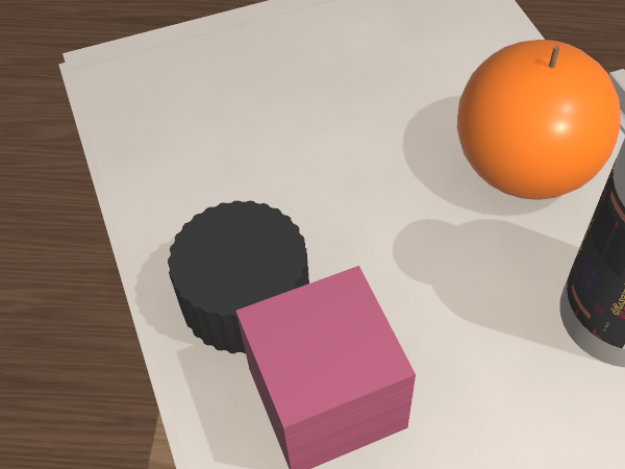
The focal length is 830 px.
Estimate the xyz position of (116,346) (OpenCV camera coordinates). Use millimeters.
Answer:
(-427, 244, 1840)

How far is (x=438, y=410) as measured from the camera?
32.9cm

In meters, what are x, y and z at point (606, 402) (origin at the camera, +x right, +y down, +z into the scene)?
(0.118, 0.067, 0.327)

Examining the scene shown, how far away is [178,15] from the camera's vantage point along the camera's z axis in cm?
245.1

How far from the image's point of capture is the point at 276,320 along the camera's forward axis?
300mm

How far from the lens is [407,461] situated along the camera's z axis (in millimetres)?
318

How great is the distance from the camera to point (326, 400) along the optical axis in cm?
28.1

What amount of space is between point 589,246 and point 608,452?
0.081 metres

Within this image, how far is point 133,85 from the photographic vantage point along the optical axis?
1.435ft

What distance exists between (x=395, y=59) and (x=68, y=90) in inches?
6.72

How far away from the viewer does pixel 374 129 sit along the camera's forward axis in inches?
16.33

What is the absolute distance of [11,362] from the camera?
1.829 meters

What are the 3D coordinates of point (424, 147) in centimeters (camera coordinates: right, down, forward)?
(5.5, -4.3, 40.7)

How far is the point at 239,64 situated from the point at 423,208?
0.133 meters

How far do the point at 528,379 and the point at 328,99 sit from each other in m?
0.177

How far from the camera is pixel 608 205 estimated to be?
28.5 cm
